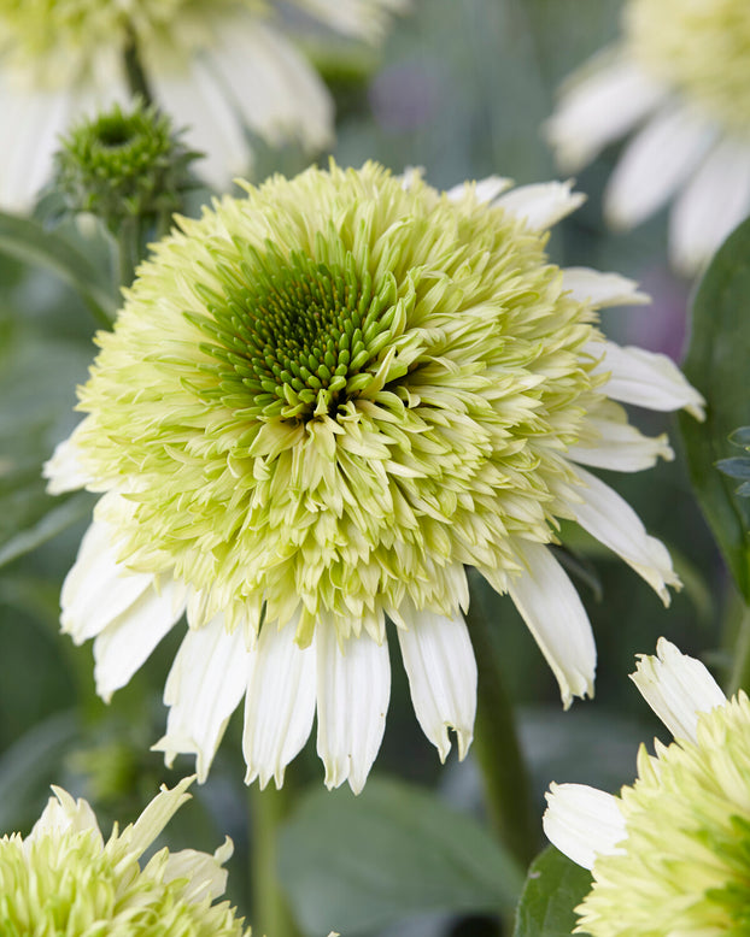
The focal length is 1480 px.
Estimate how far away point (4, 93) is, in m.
0.27
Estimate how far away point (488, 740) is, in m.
0.20
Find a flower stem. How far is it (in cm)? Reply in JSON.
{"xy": [499, 742], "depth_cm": 20.0}
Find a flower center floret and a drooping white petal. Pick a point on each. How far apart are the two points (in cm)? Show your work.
Flower center floret: pixel (340, 402), depth ≈ 17.8 cm
Drooping white petal: pixel (277, 703), depth ≈ 17.2 cm
Gap in the image plane ≈ 3.6 cm
Depth gap = 17.8 - 17.2 = 0.6 cm
Straight-line distance = sqrt(gap in the image plane^2 + depth gap^2) = sqrt(3.6^2 + 0.6^2) = 3.6 cm
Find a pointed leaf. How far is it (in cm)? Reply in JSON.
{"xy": [551, 896], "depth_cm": 16.4}
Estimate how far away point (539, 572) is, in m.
0.18
